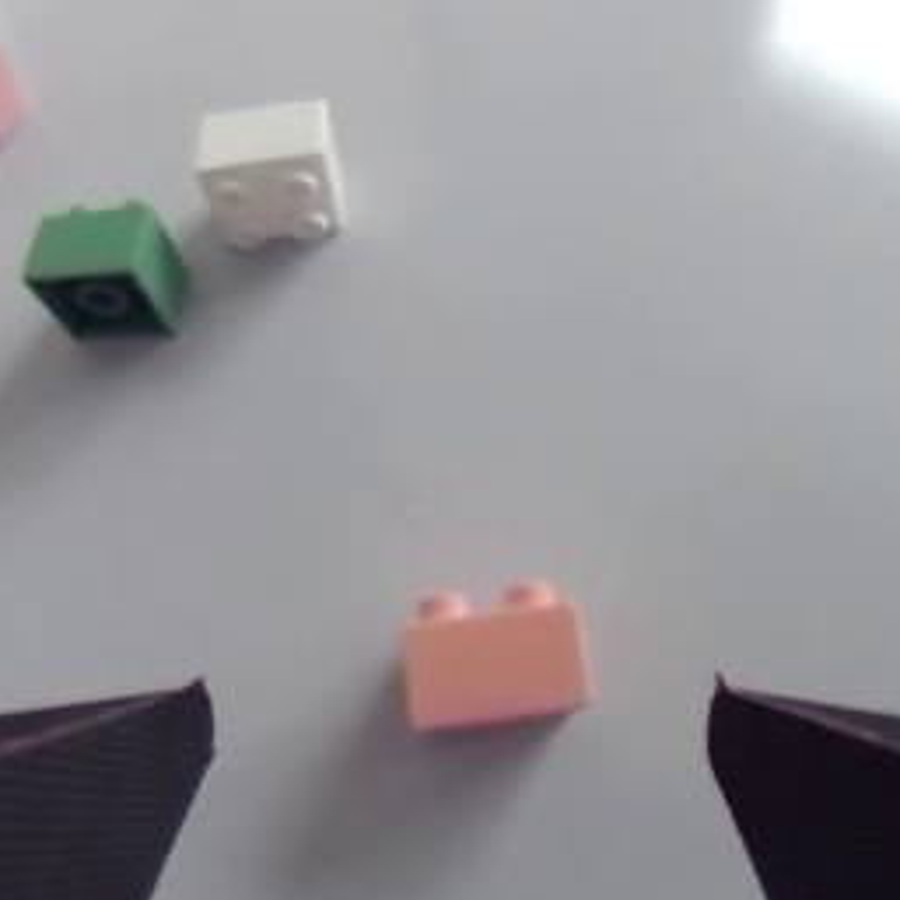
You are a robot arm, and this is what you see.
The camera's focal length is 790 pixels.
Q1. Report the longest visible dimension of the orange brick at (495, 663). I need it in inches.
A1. 1.2 inches.

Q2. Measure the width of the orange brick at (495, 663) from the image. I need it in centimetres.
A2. 1.9 centimetres.

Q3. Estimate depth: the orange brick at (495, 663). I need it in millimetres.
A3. 134 millimetres.

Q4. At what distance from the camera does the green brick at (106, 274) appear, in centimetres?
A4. 16.3 centimetres.

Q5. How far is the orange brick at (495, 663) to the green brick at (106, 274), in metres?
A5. 0.120 metres.

